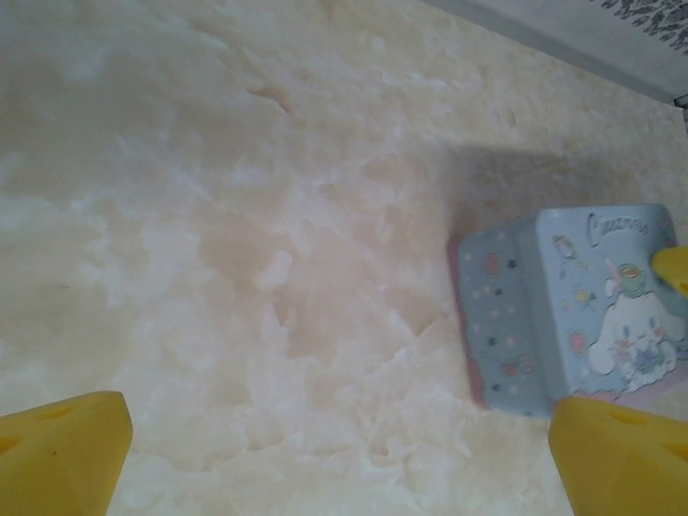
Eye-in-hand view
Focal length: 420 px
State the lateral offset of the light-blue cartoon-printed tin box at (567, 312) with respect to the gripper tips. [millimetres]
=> Something like 128 millimetres right.
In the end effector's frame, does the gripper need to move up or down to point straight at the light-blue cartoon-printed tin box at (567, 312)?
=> It's down.
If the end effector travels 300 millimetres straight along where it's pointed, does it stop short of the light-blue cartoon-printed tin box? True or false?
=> false
